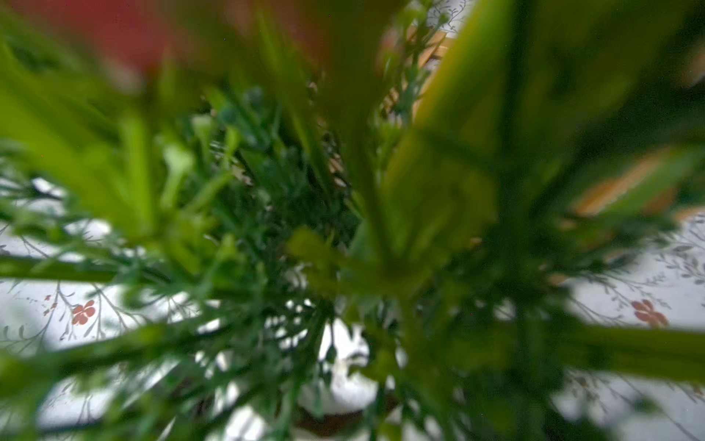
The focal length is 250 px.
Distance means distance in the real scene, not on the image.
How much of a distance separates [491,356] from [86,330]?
223 millimetres

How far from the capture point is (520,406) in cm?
7.2

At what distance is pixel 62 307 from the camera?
163 mm

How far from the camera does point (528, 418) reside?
0.07 meters

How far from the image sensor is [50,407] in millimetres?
134

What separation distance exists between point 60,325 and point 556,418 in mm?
256

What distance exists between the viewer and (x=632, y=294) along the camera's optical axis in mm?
142

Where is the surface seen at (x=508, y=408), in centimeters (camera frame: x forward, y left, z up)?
(7.5, -5.0, -5.4)

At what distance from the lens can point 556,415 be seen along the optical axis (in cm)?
6.9

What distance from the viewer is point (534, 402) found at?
70mm

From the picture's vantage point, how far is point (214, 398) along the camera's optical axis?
0.315 ft

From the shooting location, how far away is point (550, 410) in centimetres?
7.0

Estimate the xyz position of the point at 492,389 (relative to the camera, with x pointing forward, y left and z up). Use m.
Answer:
(0.081, -0.049, -0.053)

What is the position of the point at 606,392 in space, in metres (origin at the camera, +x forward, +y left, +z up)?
(0.122, -0.130, -0.080)
